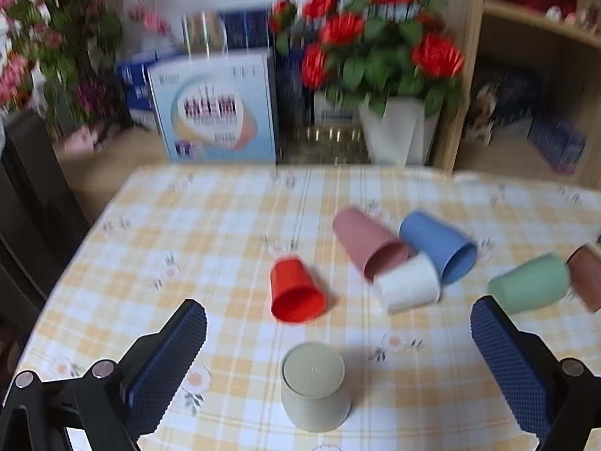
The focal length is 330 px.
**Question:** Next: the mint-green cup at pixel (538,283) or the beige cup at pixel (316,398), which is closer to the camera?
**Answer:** beige cup

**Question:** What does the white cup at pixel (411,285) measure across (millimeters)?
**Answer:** 77

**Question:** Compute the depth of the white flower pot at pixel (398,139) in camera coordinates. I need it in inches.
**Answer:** 23

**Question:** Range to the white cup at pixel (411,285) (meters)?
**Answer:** 0.37

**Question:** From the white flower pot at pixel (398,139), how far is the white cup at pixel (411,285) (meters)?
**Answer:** 0.31

